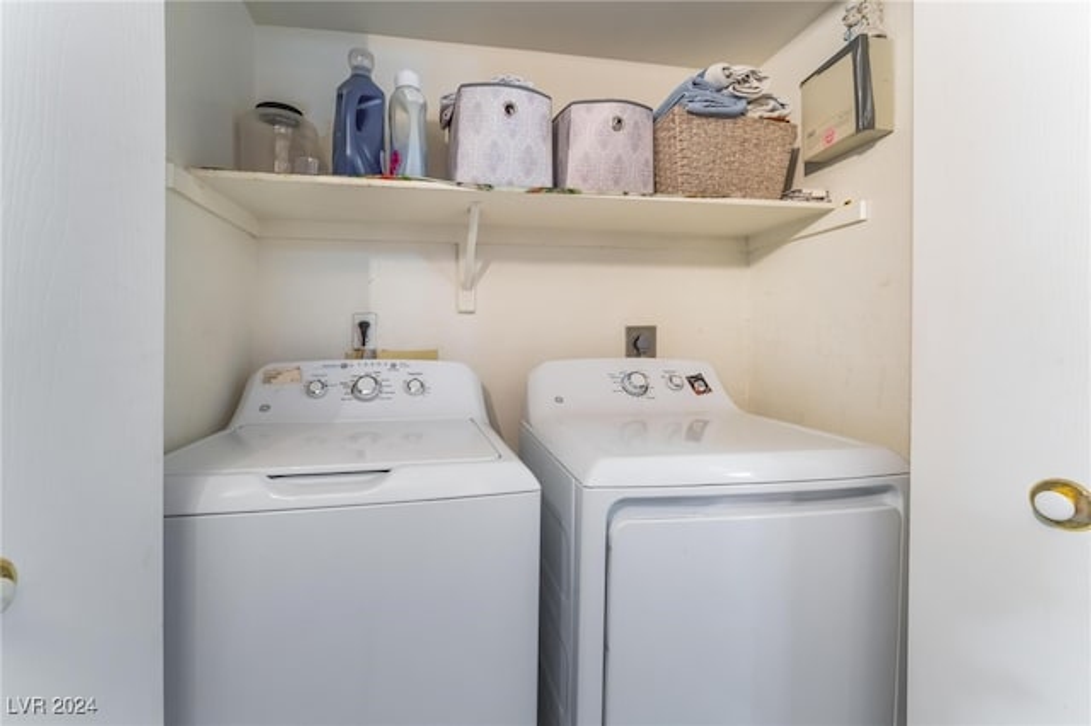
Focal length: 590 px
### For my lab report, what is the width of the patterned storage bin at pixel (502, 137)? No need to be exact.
0.3 m

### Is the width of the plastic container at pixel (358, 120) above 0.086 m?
yes

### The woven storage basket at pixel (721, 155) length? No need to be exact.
0.3 m

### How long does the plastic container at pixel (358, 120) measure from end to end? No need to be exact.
0.3 m

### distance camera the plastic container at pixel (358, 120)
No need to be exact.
1.5 m

